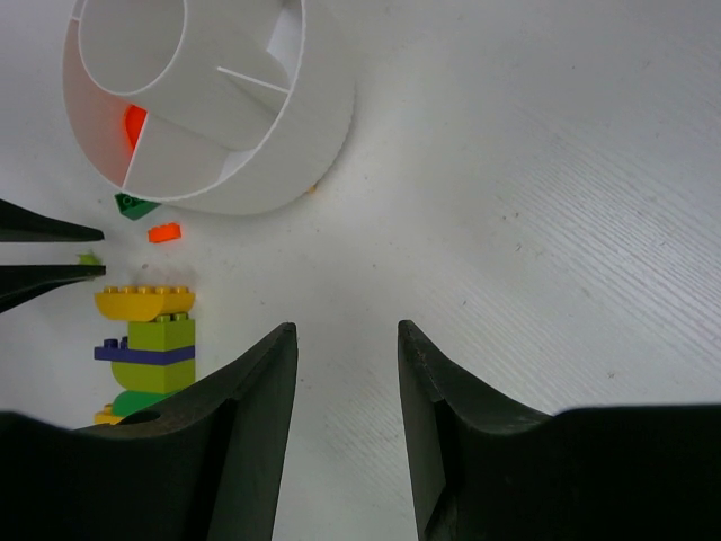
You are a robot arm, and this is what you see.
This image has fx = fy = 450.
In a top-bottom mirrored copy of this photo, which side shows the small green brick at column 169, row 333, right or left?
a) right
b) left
b) left
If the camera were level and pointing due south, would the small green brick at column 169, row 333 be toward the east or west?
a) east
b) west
a) east
